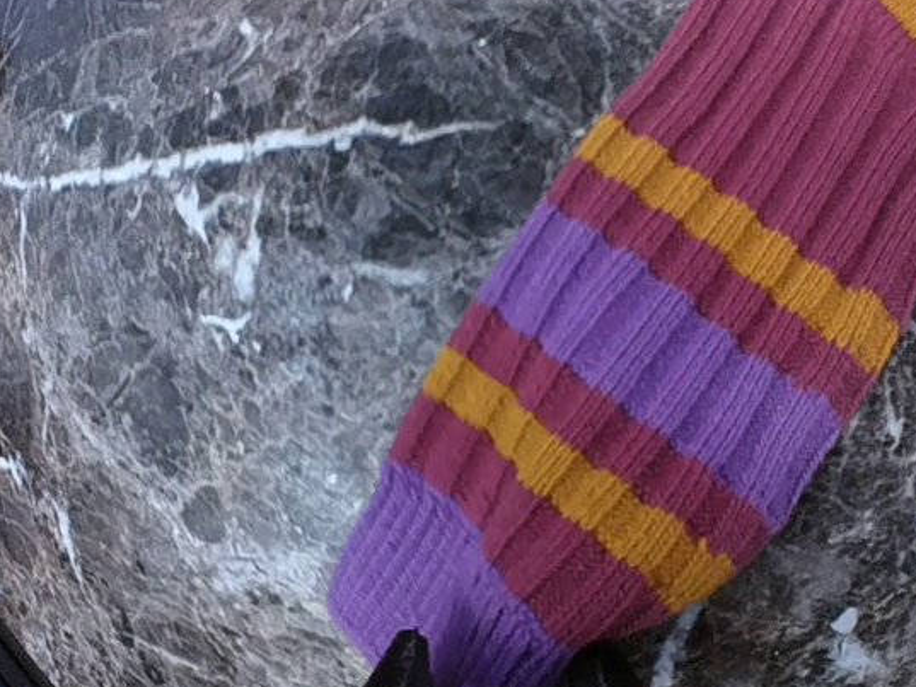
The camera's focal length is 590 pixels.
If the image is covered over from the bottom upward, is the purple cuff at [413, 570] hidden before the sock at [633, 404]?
Yes.
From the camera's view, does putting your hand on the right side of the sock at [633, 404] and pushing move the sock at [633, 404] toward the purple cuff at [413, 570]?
Yes.
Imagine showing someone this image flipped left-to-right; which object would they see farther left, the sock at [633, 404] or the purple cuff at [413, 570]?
The sock.
